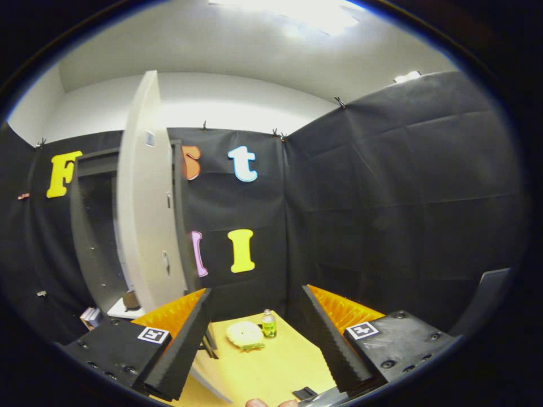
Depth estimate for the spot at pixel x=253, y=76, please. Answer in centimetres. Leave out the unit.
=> 143.3
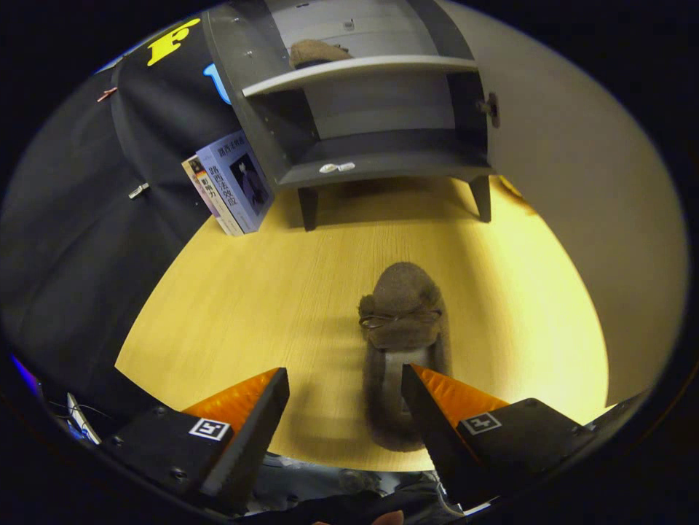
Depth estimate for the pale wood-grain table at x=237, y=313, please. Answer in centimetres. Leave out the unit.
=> 35.4
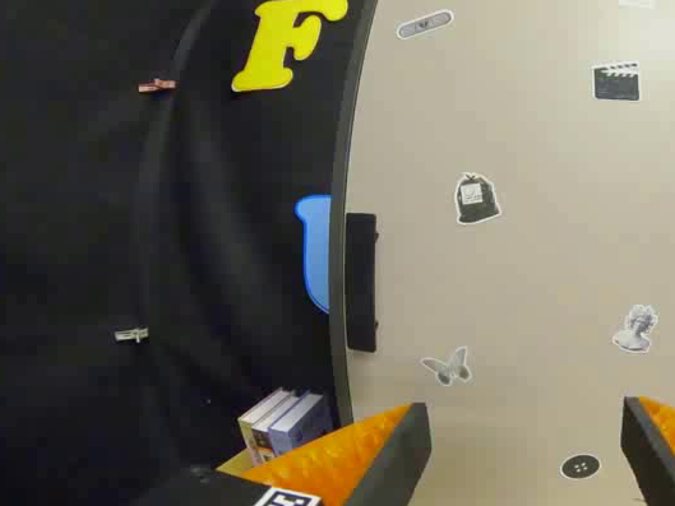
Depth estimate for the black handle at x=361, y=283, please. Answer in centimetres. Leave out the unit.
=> 41.7
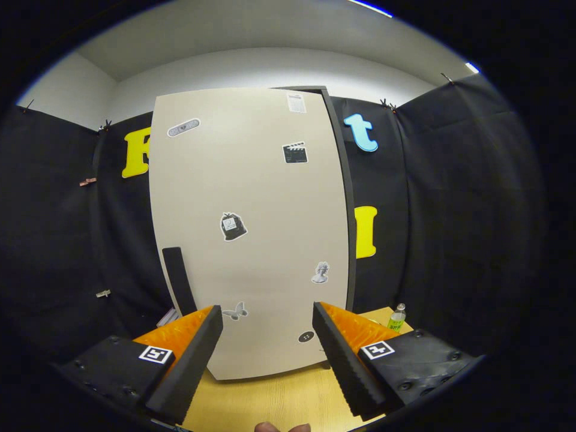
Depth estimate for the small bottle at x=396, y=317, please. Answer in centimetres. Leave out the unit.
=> 54.5
